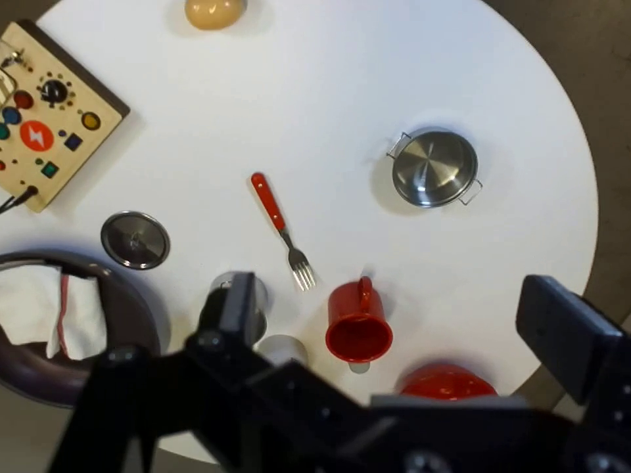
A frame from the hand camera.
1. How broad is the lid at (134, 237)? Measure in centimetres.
I'd estimate 9.9 centimetres.
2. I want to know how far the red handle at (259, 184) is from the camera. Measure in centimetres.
Its depth is about 62.9 centimetres.
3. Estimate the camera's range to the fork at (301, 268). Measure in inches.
That's 27.4 inches.
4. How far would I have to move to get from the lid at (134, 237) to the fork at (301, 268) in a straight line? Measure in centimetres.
About 24.4 centimetres.
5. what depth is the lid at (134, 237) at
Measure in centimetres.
About 69.3 centimetres from the camera.
